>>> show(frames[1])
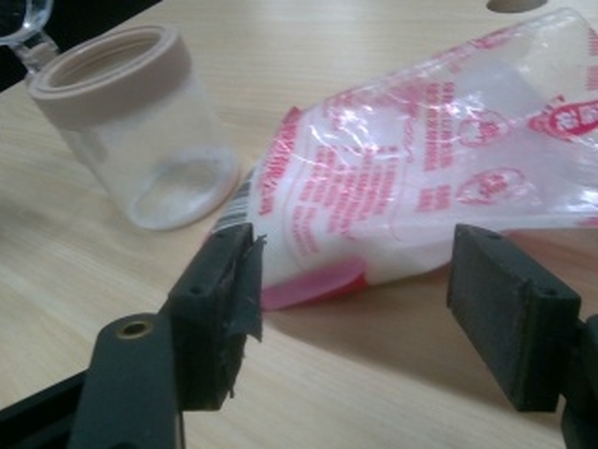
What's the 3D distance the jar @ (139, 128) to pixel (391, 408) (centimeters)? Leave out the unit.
16.9
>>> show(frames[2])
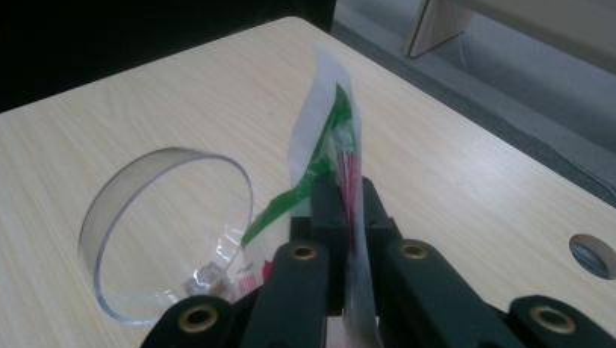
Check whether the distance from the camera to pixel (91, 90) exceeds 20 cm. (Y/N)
Y
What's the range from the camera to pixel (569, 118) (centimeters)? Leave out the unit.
152.6
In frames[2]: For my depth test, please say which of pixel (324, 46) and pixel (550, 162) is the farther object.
pixel (550, 162)
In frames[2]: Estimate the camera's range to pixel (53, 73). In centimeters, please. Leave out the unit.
56.6
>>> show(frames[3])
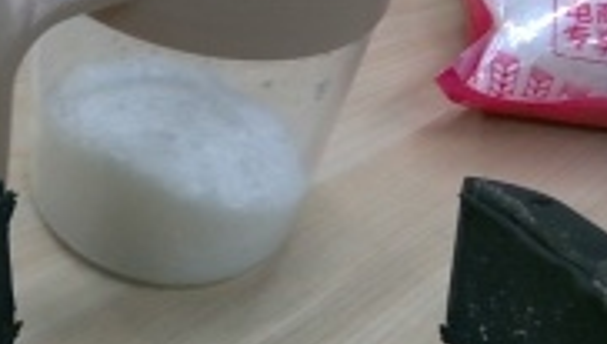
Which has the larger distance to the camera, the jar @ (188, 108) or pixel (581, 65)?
pixel (581, 65)
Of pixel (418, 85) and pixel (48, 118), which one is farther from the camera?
pixel (418, 85)
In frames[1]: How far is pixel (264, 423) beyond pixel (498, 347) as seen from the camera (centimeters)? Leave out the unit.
7.5
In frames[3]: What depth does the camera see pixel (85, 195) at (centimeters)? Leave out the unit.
16.7
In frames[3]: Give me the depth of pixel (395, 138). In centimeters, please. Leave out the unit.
25.5
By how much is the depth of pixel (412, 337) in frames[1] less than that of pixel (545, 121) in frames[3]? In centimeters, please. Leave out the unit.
12.4
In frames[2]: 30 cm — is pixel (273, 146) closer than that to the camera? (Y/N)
N
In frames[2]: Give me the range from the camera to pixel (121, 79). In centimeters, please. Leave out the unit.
42.6
